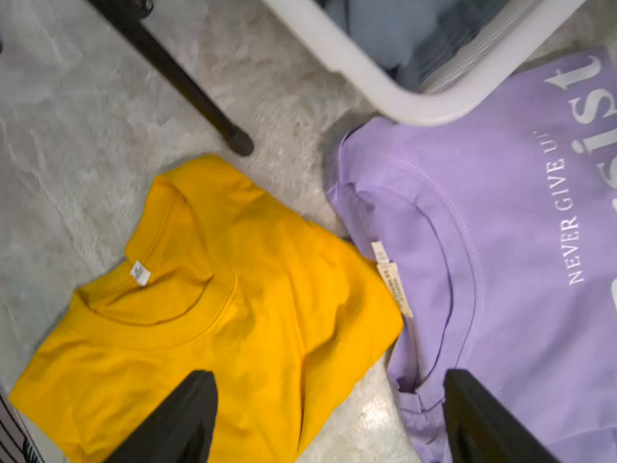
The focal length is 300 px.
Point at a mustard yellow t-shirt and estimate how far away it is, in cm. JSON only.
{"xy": [264, 303], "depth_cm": 22.4}
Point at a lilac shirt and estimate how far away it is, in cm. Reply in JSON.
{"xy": [516, 205], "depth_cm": 23.9}
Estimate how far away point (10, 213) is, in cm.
27.4
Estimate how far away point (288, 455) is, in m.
0.235
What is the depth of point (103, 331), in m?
0.243
